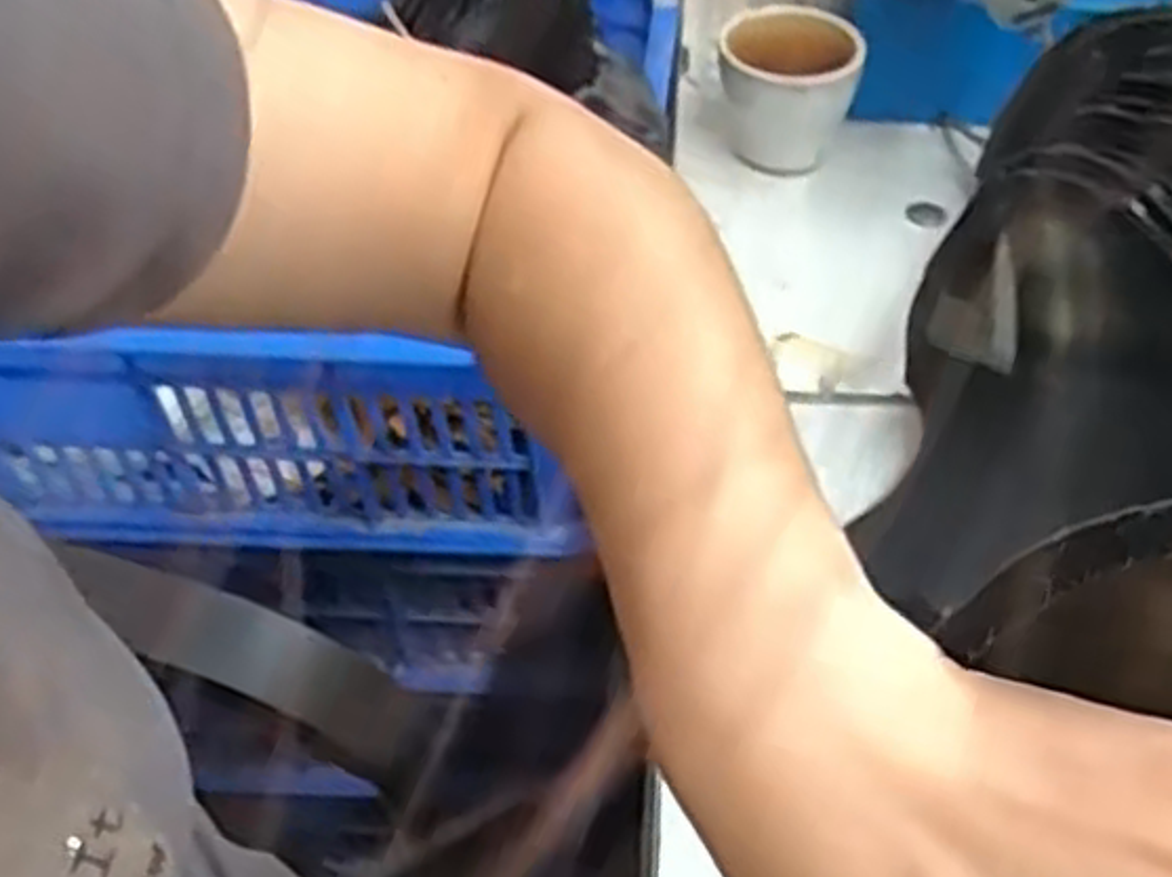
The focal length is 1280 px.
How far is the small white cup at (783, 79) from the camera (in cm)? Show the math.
Endpoints: (791, 4), (791, 176)
Real size: about 10.0 cm
Size in pixels = 176 - 4 = 172 px
Depth = focal length * real size / size in pixels = 1280 * 10.0 / 172 = 74.4 cm
